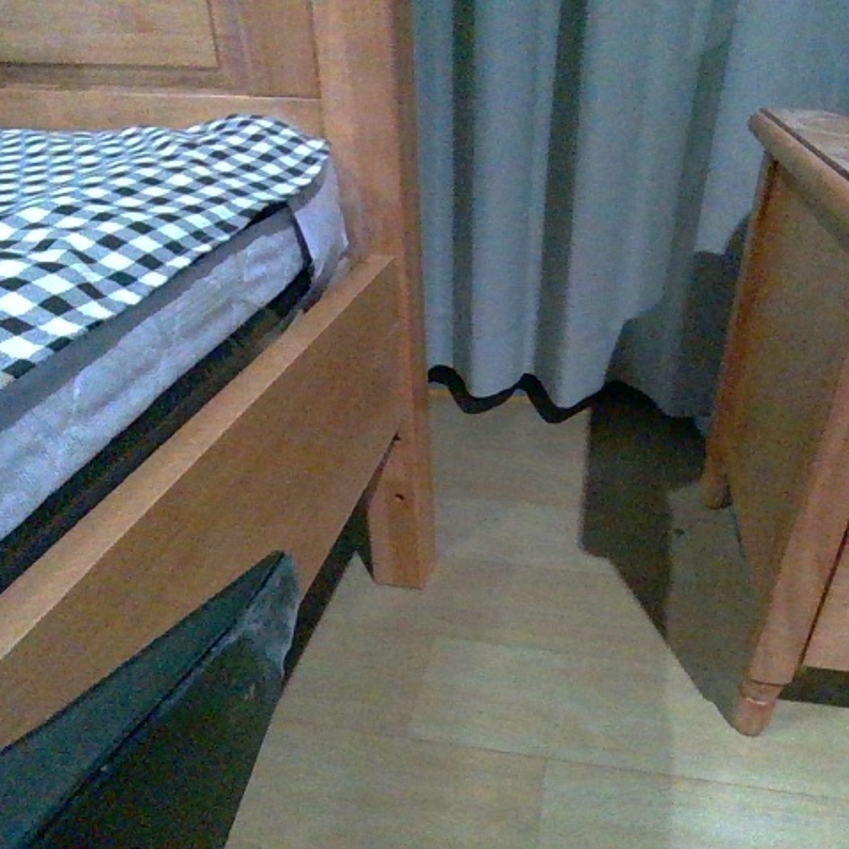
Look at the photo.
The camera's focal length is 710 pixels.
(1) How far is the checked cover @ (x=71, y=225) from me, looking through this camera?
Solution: Looks like 32.1 cm.
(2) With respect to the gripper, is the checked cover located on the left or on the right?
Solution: Should be left.
